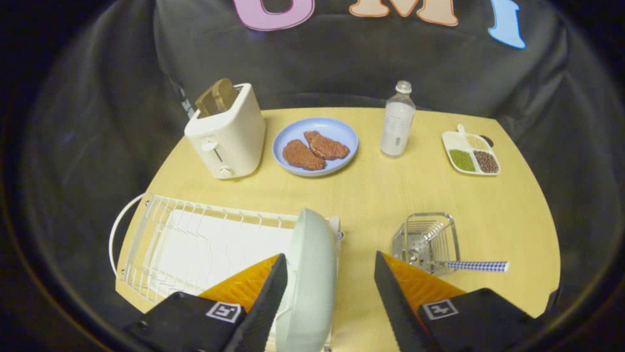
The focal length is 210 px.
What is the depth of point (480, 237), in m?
0.325
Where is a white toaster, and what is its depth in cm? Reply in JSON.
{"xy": [224, 134], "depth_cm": 35.4}
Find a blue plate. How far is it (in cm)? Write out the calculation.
Pixel: (333, 128)
Opposite edges: (274, 157), (357, 136)
Apparent size = sqrt((357 - 274)**2 + (157 - 136)**2) = 86 px
Real size ~ 20.8 cm
Distance = focal length * real size / apparent size = 210 * 20.8 / 86 = 50.8 cm
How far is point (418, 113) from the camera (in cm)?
59.4
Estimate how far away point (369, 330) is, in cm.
24.0
